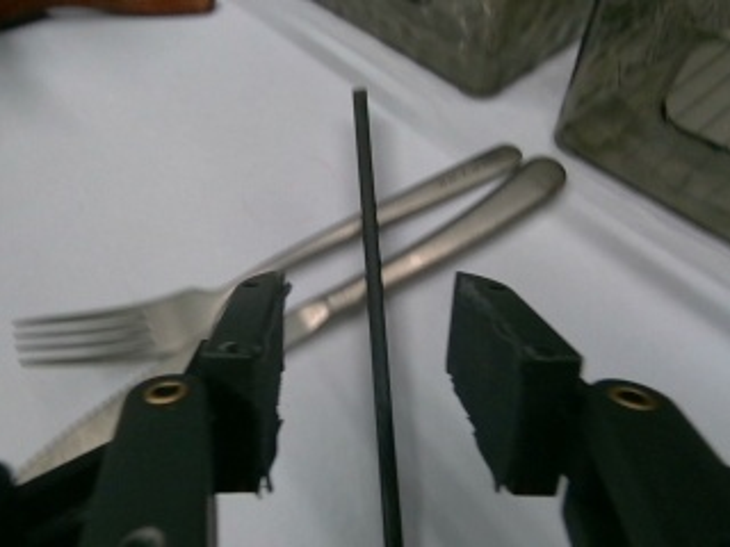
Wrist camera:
Q: Tell me if the spot at (247,322) is beyond 4 cm from the camera. Yes or no?
A: Yes
Q: Estimate the camera's range to the spot at (128,358). (in cm)
A: 16.4
Q: Can you tell how far the spot at (17,454) is from the camera in cm?
A: 14.8
Q: The spot at (327,90) nearer to the lens than the spot at (388,197)? Yes or no?
A: No
